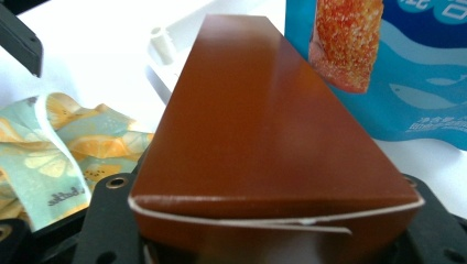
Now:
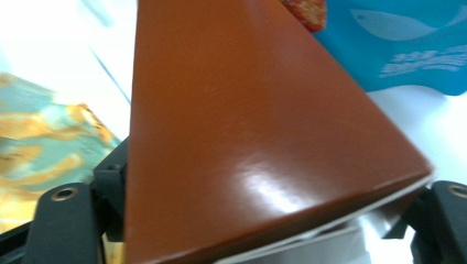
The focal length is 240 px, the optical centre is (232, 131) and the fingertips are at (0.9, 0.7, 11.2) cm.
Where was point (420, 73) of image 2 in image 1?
[439, 131]
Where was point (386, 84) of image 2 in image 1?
[410, 136]
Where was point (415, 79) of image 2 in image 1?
[435, 135]
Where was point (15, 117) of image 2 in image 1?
[100, 139]
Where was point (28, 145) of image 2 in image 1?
[109, 164]
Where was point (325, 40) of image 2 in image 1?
[364, 100]
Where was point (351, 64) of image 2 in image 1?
[384, 120]
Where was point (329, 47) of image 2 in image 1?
[366, 106]
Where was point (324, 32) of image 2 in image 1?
[364, 95]
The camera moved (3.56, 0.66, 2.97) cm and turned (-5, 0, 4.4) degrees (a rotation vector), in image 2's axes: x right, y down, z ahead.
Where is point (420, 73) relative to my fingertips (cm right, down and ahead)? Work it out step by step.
Same point in image 1: (439, 131)
Lens distortion: small
Without the rotation = (439, 131) rotated by (5, 0, -4.4) degrees = (439, 94)
Shift in y = 94 - 73 = 21 px
Pixels from centre = 94 - 131 = -37 px
Depth = (focal length · move down - pixels from centre · move ahead) / shift = (240 · 0.66 - (-37) · 2.97) / 21 = (158.4 - (-109.89)) / 21 = 268.29 / 21 = 12.8 cm
Right of the camera = (x - centre x) · depth / focal length = (420 - 232) · 12.8 / 240 = 10.0 cm
Down from the camera = (y - centre y) · depth / focal length = (73 - 131) · 12.8 / 240 = -3.1 cm
Offset = (right, down, depth) - fingertips = (10.0, -3.1, 12.8) - (0.9, 0.7, 11.2) = (9.1, -3.8, 1.6) cm
Would closing now pinch that exact spot? no
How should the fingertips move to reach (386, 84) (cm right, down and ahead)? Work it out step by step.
Same point in image 1: (410, 136)
Lens distortion: small
Without the rotation = (410, 136) rotated by (5, 0, -4.4) degrees = (410, 101)
Shift in x = 410 - 386 = 24 px
Pixels from centre = 410 - 232 = 178 px
Depth = (focal length · move right - pixels from centre · move ahead) / shift = (240 · 3.56 - 178 · 2.97) / 24 = (854.4 - 528.66) / 24 = 325.74 / 24 = 13.6 cm
Right of the camera = (x - centre x) · depth / focal length = (386 - 232) · 13.6 / 240 = 8.7 cm
Down from the camera = (y - centre y) · depth / focal length = (84 - 131) · 13.6 / 240 = -2.7 cm
Offset = (right, down, depth) - fingertips = (8.7, -2.7, 13.6) - (0.9, 0.7, 11.2) = (7.8, -3.4, 2.4) cm
Would closing now pinch that exact spot? no
